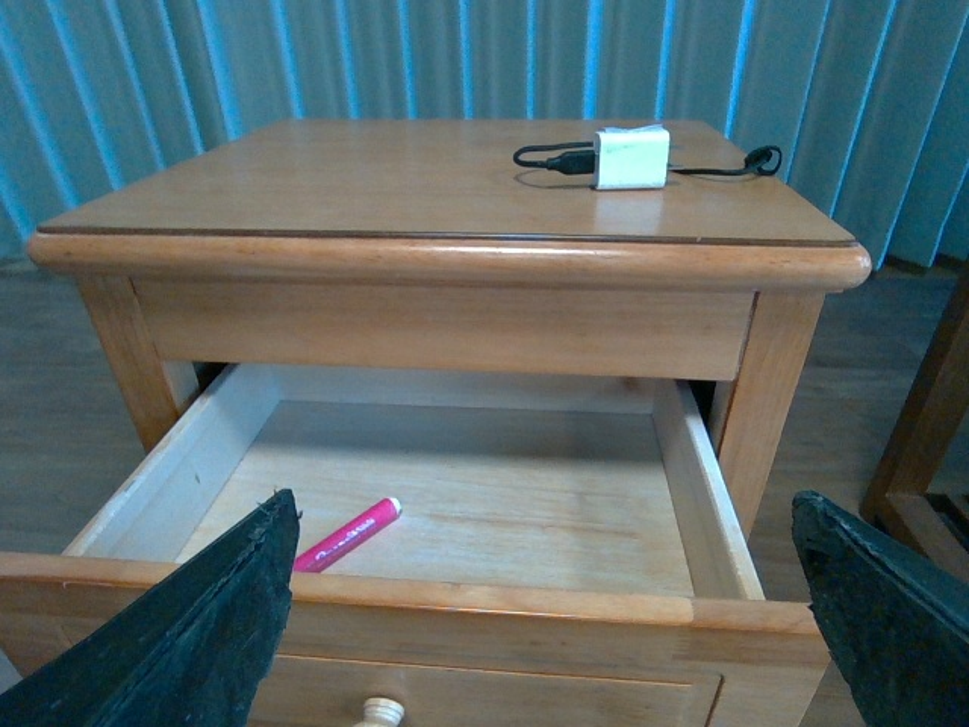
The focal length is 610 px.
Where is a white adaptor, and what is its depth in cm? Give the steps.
Location: (630, 155)
Edge pixels: (597, 158), (669, 156)
Span in pixels = √((669 - 597)² + (158 - 156)²) = 72 px
Physical span ≈ 4.8 cm
Distance from the camera = focal length × physical span / span in pixels = 610 × 4.8 / 72 = 40.7 cm
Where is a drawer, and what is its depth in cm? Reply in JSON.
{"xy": [563, 556], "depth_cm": 39.6}
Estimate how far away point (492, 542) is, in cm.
40.8
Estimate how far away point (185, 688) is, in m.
0.069
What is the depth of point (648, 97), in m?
1.279
